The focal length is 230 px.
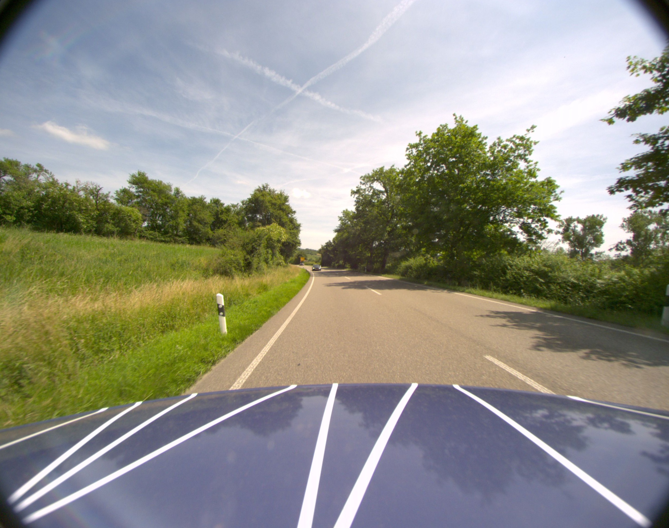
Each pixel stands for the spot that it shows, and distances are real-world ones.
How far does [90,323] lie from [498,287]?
51.9 ft

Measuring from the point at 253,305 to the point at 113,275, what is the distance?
4.81m

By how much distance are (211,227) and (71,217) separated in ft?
89.4

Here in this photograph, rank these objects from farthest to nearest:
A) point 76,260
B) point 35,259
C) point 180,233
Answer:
point 180,233, point 76,260, point 35,259

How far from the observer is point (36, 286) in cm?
668

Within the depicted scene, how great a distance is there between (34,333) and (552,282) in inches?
596

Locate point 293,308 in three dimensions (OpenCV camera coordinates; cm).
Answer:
(-163, 162, 909)

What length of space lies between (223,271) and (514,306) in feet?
53.2

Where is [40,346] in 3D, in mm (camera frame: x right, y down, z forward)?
(-3825, 1035, 3045)

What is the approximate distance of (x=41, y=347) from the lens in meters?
3.19

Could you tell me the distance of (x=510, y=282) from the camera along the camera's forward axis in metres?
11.9

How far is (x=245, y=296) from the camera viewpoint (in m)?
11.0

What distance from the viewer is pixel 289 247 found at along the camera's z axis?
42.2m

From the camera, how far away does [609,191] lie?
6.63m

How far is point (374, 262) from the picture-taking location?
1614 inches

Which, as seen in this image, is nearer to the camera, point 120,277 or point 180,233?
point 120,277

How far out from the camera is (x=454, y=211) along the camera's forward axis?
14.7 m

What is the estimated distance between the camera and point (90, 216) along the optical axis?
24.0 m

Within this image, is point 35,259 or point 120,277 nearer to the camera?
point 35,259

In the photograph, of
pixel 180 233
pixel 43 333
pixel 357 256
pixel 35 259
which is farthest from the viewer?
pixel 357 256

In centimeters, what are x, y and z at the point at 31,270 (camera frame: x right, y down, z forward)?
(-925, 12, 713)

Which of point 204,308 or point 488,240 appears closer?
point 204,308

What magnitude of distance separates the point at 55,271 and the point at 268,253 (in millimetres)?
19465
